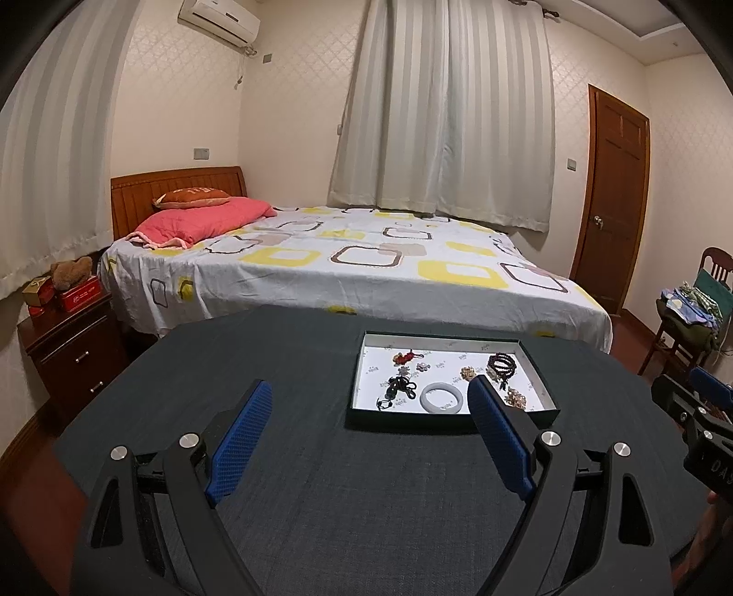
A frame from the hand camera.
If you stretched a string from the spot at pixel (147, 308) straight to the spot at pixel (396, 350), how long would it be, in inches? 38.6
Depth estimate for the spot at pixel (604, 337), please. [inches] 25.5
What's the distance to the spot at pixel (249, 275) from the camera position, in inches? 30.7
